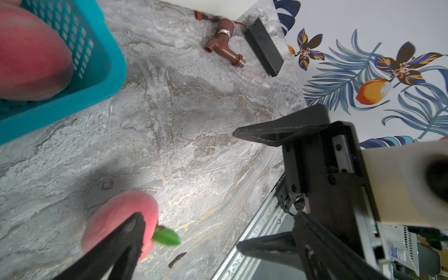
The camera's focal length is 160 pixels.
So is the teal basket seen at <75, 18> closer to the fingertips, or the brown nozzle seen at <217, 44>?
Options: the teal basket | the brown nozzle
the teal basket
